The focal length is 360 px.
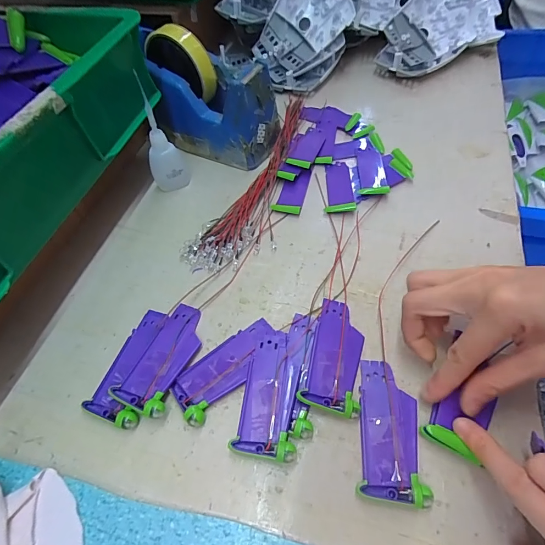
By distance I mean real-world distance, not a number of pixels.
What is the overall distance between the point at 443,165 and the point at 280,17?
29.1 centimetres

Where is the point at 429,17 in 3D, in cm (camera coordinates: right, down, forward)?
(21.8, -35.3, 49.2)

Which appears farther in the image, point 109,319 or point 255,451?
point 109,319

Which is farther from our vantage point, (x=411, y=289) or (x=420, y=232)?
(x=420, y=232)

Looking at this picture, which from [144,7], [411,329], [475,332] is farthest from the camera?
[144,7]

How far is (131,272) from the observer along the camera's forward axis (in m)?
0.33

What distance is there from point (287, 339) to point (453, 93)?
1.353ft

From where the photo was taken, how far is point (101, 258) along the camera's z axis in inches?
13.42

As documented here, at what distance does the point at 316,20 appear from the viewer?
18.27 inches

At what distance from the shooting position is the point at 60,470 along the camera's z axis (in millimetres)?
241

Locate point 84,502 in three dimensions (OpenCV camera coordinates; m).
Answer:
(-0.121, 0.148, 0.229)

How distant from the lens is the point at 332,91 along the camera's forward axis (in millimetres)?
473

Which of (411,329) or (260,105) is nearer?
(411,329)

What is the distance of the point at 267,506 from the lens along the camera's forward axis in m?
0.22

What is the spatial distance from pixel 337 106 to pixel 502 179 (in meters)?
0.21

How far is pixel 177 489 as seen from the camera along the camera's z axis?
23.2 cm

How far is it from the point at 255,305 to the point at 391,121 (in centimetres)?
30.1

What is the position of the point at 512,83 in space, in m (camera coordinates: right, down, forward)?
(0.460, -0.362, 0.681)

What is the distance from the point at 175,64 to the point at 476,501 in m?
0.46

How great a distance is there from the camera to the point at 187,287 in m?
0.32

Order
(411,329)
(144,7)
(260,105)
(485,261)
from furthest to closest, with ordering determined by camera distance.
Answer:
(144,7), (260,105), (485,261), (411,329)

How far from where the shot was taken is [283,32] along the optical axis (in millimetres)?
469
